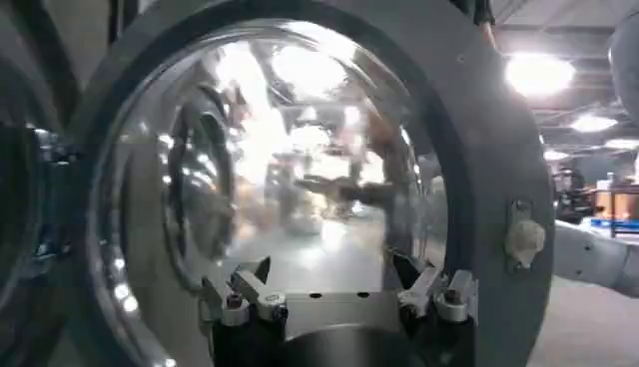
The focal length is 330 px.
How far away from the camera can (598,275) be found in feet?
1.61
